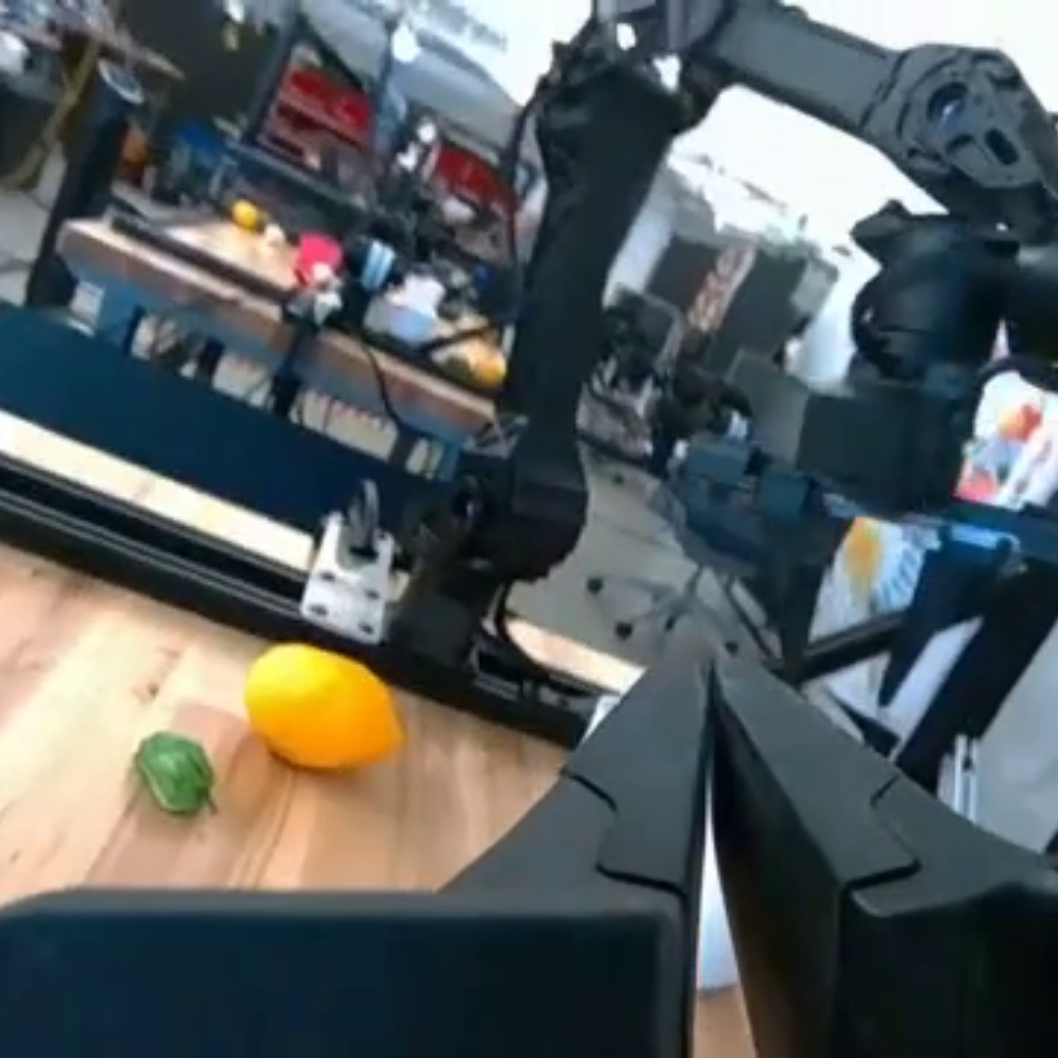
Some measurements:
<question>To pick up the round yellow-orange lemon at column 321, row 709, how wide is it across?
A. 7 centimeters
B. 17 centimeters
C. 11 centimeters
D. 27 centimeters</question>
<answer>A</answer>
